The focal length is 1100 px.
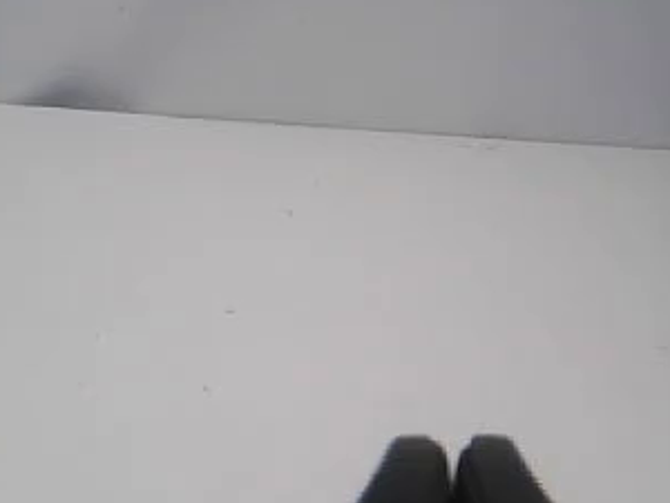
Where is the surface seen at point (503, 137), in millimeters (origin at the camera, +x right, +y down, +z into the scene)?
(113, -77, 734)

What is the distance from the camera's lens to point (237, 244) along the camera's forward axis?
0.583 meters

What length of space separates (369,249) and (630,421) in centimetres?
18.3

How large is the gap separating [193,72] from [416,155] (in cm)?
15.2

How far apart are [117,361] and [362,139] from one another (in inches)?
11.32

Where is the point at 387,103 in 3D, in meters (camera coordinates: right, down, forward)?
(0.035, -0.097, 0.724)

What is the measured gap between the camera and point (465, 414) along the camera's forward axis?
18.11 inches

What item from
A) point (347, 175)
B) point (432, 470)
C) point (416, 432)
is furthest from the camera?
point (347, 175)

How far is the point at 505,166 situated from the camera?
695 mm

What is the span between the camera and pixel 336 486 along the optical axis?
41.8 centimetres

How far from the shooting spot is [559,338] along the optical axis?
51.6 centimetres

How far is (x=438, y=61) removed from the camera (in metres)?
0.707

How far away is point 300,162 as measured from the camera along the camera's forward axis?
68.3cm

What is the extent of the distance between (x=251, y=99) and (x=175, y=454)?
13.54 inches

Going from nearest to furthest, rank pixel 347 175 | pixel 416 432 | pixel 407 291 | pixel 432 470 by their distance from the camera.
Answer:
pixel 432 470 < pixel 416 432 < pixel 407 291 < pixel 347 175

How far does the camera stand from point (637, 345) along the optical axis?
20.28 inches

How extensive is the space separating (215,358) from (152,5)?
0.963 feet

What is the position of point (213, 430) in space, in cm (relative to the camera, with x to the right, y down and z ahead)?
(-4.8, 7.1, 44.5)

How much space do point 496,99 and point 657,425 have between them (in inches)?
12.40

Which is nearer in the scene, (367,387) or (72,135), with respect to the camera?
(367,387)

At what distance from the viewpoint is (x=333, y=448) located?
43.8 cm

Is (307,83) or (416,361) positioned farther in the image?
(307,83)
